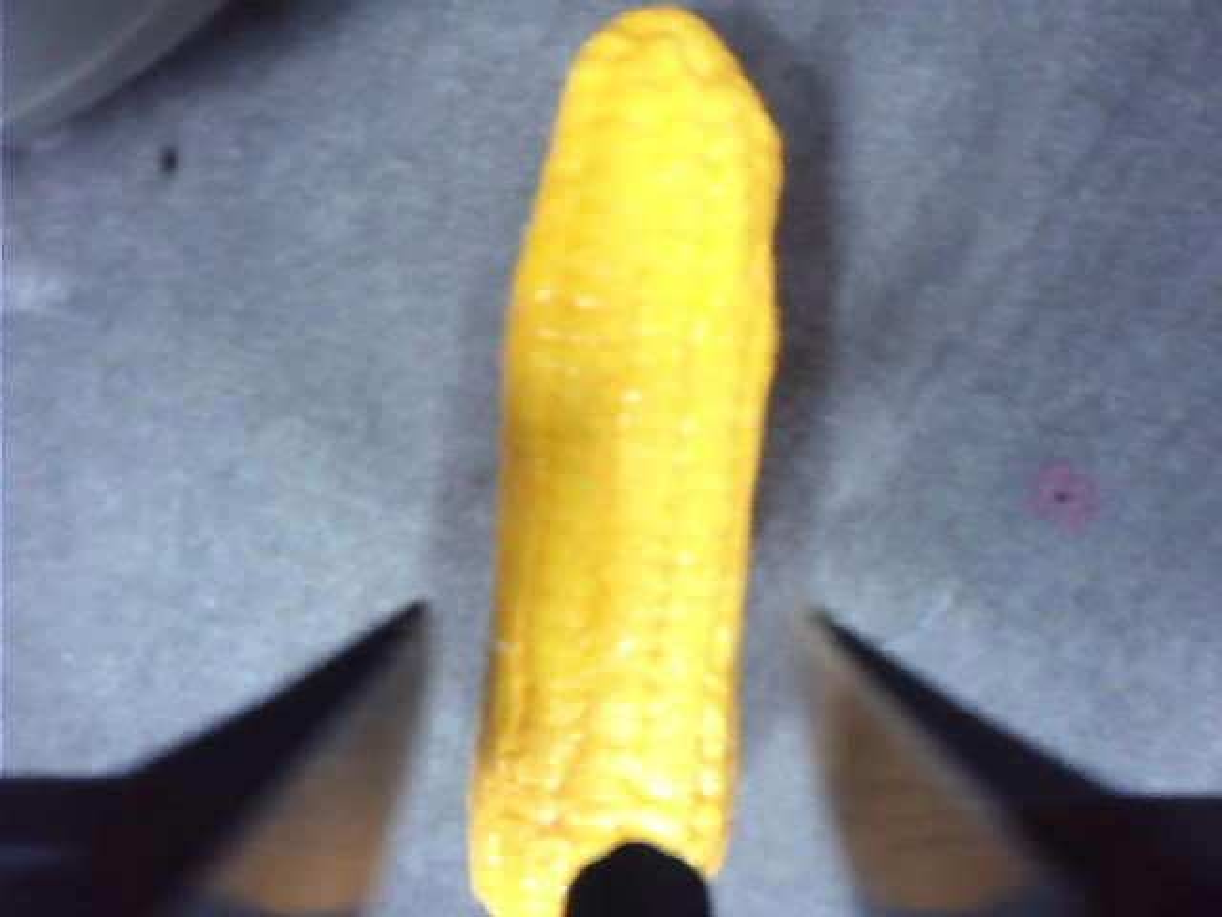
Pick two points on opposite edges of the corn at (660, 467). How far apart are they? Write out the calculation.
Actual size ≈ 3.7 cm
Edge pixels: (503, 455), (756, 475)
Size in the image = √((756 - 503)² + (475 - 455)²) = 254 px
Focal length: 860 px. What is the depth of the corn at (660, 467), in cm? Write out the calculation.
Distance from the camera = focal length · actual size / size in the image = 860 · 3.7 / 254 = 12.5 cm
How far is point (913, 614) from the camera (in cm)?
15.4
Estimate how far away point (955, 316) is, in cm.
14.4
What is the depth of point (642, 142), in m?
0.114
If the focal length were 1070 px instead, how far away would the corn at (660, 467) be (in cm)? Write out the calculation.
Distance from the camera = focal length · actual size / size in the image = 1070 · 3.7 / 254 = 15.6 cm
